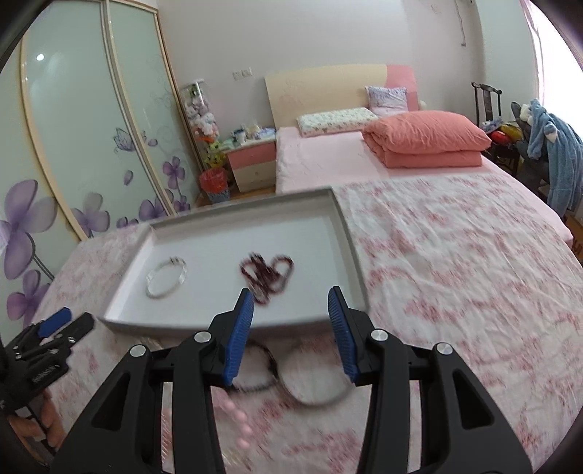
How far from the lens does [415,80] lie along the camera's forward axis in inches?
65.36

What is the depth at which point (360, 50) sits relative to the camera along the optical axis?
1519 millimetres

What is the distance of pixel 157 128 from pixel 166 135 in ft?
0.431

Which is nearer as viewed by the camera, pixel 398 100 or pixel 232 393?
pixel 232 393

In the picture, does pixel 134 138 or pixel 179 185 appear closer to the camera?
pixel 134 138

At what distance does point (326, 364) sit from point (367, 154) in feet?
4.239

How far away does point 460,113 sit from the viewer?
181.1 cm

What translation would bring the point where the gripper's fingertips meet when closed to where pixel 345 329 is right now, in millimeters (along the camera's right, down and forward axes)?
(20, 0, -48)

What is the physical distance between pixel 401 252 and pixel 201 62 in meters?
2.348

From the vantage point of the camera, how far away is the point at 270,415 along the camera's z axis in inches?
5.38

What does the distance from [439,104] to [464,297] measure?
2686 millimetres

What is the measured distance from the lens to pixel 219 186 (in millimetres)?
1921

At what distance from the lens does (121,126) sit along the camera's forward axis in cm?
103.0

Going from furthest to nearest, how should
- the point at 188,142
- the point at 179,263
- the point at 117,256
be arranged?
the point at 188,142 → the point at 117,256 → the point at 179,263

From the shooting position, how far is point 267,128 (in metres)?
1.959

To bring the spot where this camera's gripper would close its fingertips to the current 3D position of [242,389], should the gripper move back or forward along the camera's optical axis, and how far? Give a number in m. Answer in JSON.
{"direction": "forward", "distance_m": 0.028}

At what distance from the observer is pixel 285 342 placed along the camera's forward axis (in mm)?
188

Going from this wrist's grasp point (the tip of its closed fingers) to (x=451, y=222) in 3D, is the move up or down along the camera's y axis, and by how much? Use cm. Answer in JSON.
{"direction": "up", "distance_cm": 5.7}

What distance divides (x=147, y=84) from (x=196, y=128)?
2.227ft

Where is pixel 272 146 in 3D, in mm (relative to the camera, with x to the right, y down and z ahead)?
(-164, -769, 1810)

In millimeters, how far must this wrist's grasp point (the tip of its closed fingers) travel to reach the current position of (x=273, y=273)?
122

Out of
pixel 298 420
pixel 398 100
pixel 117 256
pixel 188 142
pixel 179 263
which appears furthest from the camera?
pixel 188 142

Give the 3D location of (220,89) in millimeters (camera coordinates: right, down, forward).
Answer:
(-678, -1413, 1745)

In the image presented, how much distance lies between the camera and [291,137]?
169.4 cm

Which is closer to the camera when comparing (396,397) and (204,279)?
(396,397)

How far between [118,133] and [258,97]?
1.316 meters

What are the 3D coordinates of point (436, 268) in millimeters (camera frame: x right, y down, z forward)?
(162, 35, 211)
